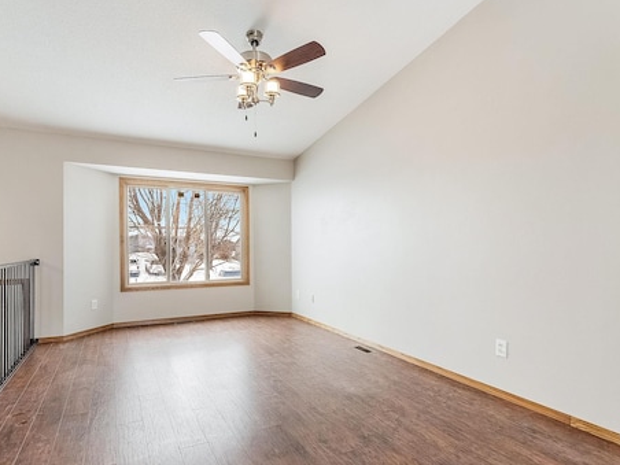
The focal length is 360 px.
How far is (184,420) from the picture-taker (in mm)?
2331

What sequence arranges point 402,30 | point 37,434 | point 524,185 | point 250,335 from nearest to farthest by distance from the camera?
1. point 37,434
2. point 524,185
3. point 402,30
4. point 250,335

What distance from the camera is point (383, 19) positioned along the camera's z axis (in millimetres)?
3090

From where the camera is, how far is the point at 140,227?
525 cm

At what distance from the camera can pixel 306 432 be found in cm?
220

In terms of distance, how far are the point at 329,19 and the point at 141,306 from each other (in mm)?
4382

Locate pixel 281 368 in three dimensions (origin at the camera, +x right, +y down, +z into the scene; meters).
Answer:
(-0.28, 1.30, 3.37)

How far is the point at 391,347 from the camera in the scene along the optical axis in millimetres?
3848

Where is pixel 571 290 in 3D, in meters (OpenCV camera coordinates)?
(1.71, 0.39, 2.45)

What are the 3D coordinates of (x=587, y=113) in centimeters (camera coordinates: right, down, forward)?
(175, -75, 239)

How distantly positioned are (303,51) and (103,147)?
3254 mm

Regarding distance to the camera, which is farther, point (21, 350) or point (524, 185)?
point (21, 350)

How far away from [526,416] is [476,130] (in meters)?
2.17

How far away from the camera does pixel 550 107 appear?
258 cm

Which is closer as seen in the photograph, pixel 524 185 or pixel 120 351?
pixel 524 185

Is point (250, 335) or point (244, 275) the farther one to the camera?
point (244, 275)

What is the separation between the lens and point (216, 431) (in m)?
2.20

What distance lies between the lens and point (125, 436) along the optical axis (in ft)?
6.90

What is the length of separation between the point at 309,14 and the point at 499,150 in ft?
6.02

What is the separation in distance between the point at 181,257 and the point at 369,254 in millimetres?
3009

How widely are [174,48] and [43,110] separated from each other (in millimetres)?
1800

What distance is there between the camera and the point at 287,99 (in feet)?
13.3

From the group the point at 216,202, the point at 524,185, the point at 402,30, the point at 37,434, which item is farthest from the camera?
the point at 216,202
